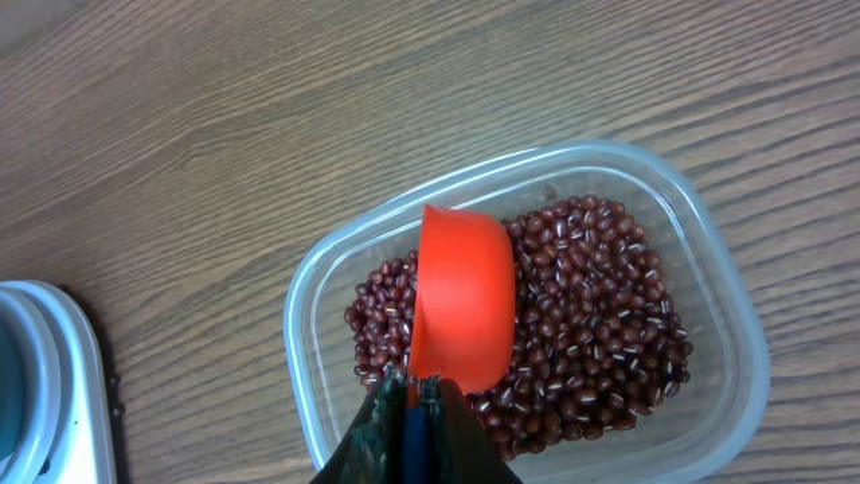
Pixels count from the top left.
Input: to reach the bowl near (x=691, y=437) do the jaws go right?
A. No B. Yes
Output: B
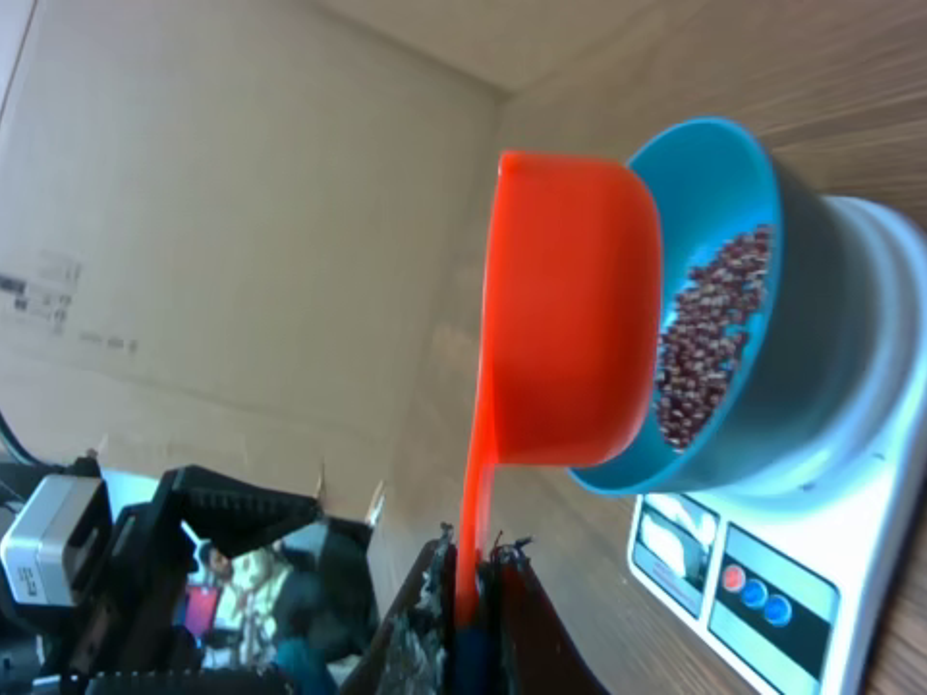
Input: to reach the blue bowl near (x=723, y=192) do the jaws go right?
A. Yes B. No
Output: A
